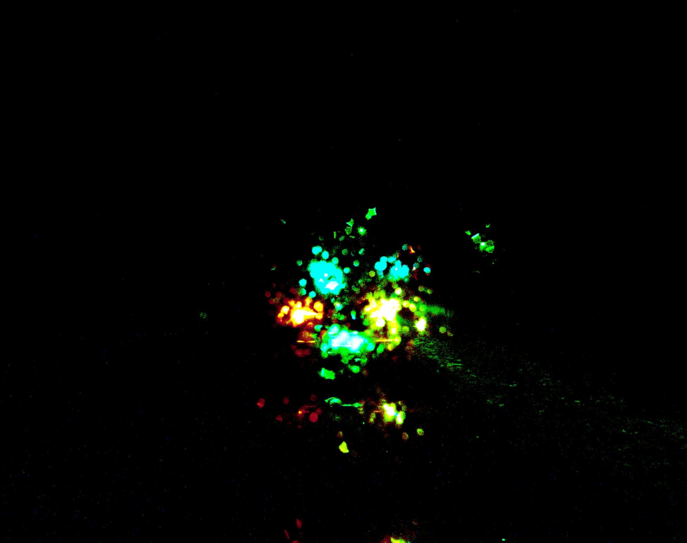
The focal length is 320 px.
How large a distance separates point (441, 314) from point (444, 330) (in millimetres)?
2533

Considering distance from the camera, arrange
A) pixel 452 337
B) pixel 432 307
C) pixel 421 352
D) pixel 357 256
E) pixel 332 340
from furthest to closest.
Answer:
pixel 357 256 → pixel 432 307 → pixel 452 337 → pixel 421 352 → pixel 332 340

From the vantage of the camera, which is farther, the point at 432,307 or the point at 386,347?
the point at 432,307

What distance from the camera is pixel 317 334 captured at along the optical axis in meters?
4.93

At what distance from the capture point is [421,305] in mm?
14149

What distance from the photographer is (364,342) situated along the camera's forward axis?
15.9 ft

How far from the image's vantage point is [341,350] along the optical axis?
15.9 feet

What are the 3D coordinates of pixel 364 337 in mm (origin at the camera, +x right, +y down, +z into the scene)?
(326, 988, 4894)

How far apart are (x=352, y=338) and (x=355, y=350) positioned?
0.18 m

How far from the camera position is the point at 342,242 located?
49.9 meters

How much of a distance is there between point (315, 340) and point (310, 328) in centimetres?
20

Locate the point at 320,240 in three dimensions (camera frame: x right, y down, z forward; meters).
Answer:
(-3.70, -4.78, 50.67)

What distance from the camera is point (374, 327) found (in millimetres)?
4926

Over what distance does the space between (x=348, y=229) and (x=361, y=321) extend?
45.6m

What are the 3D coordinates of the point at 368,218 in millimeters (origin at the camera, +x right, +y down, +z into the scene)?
(3916, -8225, 51022)

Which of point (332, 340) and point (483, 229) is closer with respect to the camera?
point (332, 340)

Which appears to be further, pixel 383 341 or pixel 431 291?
pixel 431 291

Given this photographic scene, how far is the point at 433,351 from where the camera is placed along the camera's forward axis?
6.49m

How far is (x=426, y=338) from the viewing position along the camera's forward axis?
7860 millimetres

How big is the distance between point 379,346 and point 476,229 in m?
15.8

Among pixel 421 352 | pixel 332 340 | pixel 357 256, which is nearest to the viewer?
pixel 332 340

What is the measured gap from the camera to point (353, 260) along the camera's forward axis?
4949cm

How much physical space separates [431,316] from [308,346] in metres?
8.18
